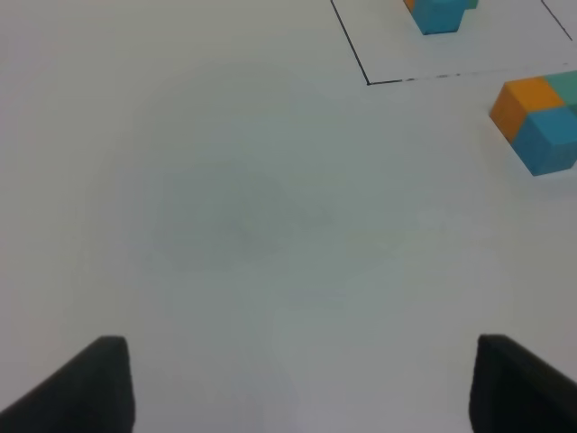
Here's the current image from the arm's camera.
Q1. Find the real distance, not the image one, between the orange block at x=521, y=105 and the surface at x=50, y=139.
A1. About 15.8 in.

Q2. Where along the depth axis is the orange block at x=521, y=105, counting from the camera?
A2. 18.6 in from the camera.

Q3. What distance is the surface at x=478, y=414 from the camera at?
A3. It's roughly 4.5 in from the lens.

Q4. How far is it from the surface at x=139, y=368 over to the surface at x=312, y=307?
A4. roughly 4.8 in

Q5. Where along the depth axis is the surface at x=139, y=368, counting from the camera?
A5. About 13.8 in from the camera.

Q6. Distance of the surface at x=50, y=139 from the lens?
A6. Estimated at 18.3 in.

